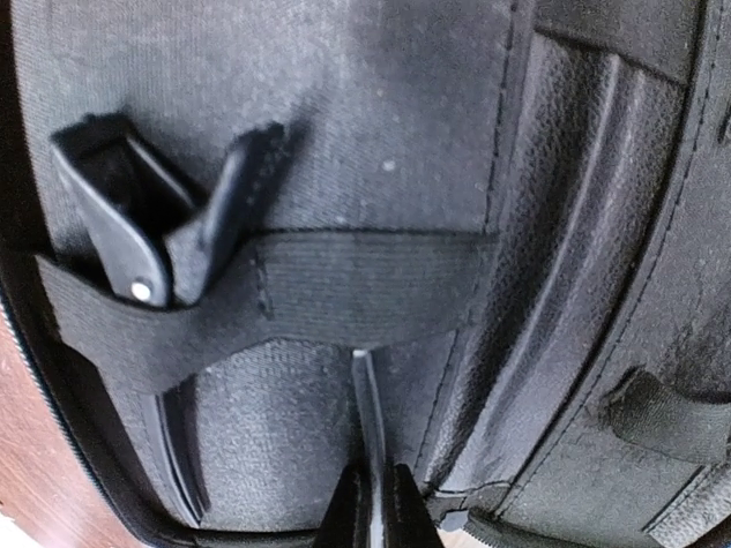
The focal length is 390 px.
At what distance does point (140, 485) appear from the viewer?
0.284 feet

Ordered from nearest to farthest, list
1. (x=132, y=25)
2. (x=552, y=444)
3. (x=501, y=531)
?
(x=132, y=25), (x=552, y=444), (x=501, y=531)

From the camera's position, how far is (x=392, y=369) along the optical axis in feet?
0.239

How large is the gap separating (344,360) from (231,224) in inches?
1.41

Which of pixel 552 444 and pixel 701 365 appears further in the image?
pixel 552 444

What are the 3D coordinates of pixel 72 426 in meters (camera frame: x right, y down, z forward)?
(-0.062, 0.032, 0.062)

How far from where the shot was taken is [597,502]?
9.7cm

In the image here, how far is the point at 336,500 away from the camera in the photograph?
0.242ft

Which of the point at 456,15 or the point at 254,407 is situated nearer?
the point at 456,15

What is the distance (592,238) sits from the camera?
60 mm

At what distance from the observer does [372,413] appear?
7.8cm

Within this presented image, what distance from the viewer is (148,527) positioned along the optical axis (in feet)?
0.297

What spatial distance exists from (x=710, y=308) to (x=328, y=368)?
0.263 feet

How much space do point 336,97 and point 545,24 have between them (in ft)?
0.102

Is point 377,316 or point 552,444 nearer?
point 377,316

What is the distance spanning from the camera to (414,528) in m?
0.063

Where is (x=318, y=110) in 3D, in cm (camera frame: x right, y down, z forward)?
(-0.6, -2.1, 4.7)

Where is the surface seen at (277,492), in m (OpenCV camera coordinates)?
(-0.024, 0.059, 0.093)

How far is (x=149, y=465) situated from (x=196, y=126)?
0.086 metres

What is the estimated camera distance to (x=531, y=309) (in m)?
0.068

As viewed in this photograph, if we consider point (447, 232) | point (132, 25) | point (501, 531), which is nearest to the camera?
point (132, 25)

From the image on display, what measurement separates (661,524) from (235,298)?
0.495ft

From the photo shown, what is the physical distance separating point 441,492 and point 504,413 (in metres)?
0.038
